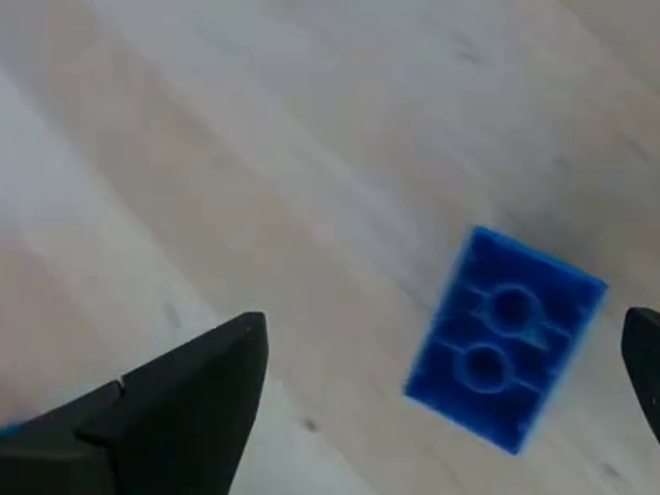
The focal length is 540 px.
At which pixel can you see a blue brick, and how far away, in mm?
(505, 337), 123 mm

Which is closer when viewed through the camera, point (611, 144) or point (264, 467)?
point (611, 144)

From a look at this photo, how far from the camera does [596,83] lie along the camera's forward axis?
0.402 ft

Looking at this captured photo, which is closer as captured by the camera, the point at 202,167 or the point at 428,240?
the point at 428,240

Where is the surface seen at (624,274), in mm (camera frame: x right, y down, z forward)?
(74, 7, 127)

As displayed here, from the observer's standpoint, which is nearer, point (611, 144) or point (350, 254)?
point (611, 144)

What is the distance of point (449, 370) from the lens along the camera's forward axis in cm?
13.1

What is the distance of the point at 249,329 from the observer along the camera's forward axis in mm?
99

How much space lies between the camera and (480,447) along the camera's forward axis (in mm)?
152

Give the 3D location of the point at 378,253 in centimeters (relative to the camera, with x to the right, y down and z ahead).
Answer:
(1.5, 0.2, 15.7)

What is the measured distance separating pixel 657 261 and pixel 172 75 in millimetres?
156

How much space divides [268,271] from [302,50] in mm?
69

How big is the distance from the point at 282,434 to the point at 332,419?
21mm

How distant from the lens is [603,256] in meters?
0.13

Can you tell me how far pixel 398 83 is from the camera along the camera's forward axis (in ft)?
0.48

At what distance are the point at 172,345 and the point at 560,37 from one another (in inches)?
6.36

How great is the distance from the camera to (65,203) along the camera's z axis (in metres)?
0.21

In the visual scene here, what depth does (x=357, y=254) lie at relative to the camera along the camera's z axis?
0.16 m
